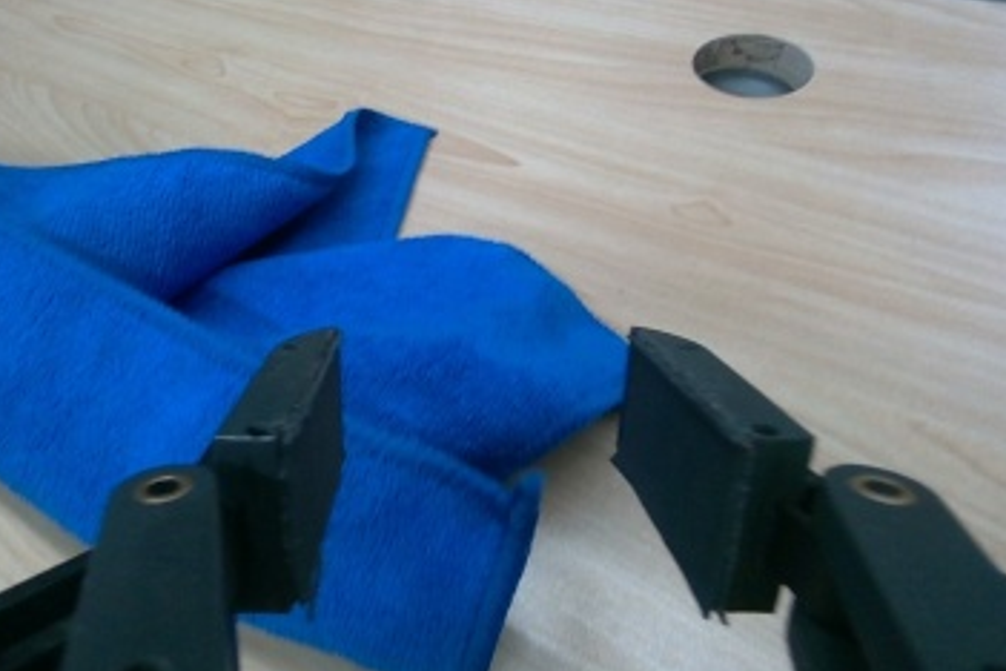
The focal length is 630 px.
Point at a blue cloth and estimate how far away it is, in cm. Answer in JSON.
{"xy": [64, 302], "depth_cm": 17.5}
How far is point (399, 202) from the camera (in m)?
0.249
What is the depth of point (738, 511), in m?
0.072
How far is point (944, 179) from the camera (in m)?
0.223
